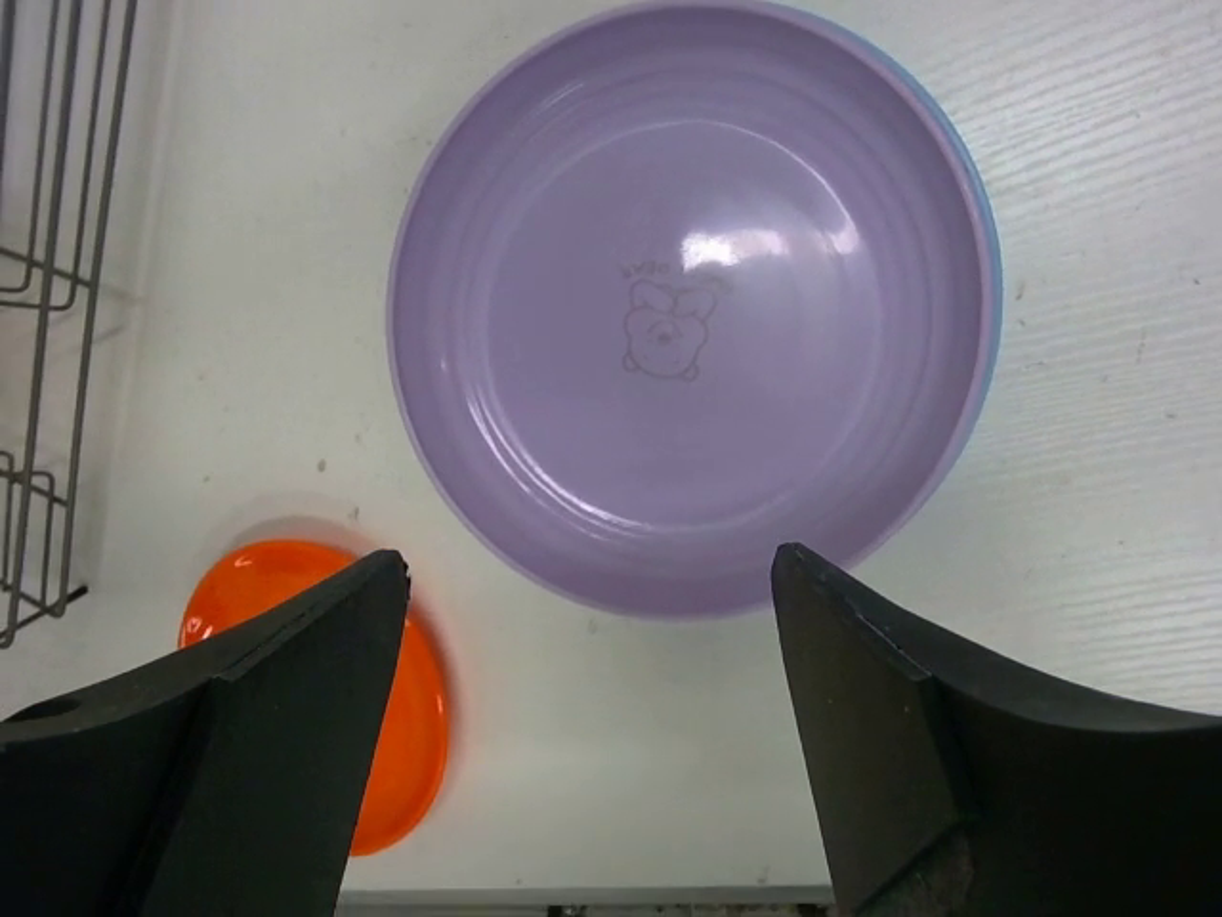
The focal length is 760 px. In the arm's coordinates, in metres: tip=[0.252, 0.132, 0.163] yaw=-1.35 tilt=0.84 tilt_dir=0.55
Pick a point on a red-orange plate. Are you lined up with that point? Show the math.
Red-orange plate: pixel (260, 574)
Where the gripper would land if lowered straight down: (720, 488)
Gap right in the image ≈ -0.215 m
Gap up in the image ≈ -0.047 m
Image right, in the arm's axes = (cos(yaw), sin(yaw)) = (cos(-1.35), sin(-1.35)) = (0.219, -0.976)
Image up, in the arm's axes = (-sin(yaw), cos(yaw)) = (0.976, 0.219)
Move = gap right * image right + gap up * image up = -0.215 * (0.219, -0.976) + (-0.047) * (0.976, 0.219) = (-0.093, 0.200) m
New position = tip + move = (0.252, 0.132) + (-0.093, 0.200) = (0.159, 0.332) m
Length of the move = sqrt((-0.093)^2 + 0.200^2) = 0.221 m
Lined up (within 0.02 m)? 0.221 >= 0.02, so no
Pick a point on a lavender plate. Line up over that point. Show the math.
Lavender plate: pixel (697, 272)
Where the gripper would land if lowered straight down: (720, 488)
Gap right in the image ≈ -0.006 m
Gap up in the image ≈ 0.073 m
Image right, in the arm's axes = (cos(yaw), sin(yaw)) = (cos(-1.35), sin(-1.35)) = (0.219, -0.976)
Image up, in the arm's axes = (-sin(yaw), cos(yaw)) = (0.976, 0.219)
Move = gap right * image right + gap up * image up = -0.006 * (0.219, -0.976) + 0.073 * (0.976, 0.219) = (0.070, 0.022) m
New position = tip + move = (0.252, 0.132) + (0.070, 0.022) = (0.322, 0.154) m
Length of the move = sqrt(0.070^2 + 0.022^2) = 0.073 m
Already lined up (within 0.02 m)? 0.073 >= 0.02, so no
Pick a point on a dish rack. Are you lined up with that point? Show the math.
Dish rack: pixel (65, 48)
Where the gripper would land if lowered straight down: (720, 488)
Gap right in the image ≈ -0.305 m
Gap up in the image ≈ 0.194 m
Image right, in the arm's axes = (cos(yaw), sin(yaw)) = (cos(-1.35), sin(-1.35)) = (0.219, -0.976)
Image up, in the arm's axes = (-sin(yaw), cos(yaw)) = (0.976, 0.219)
Move = gap right * image right + gap up * image up = -0.305 * (0.219, -0.976) + 0.194 * (0.976, 0.219) = (0.123, 0.340) m
New position = tip + move = (0.252, 0.132) + (0.123, 0.340) = (0.375, 0.472) m
Length of the move = sqrt(0.123^2 + 0.340^2) = 0.362 m
Lined up (within 0.02 m)? 0.362 >= 0.02, so no
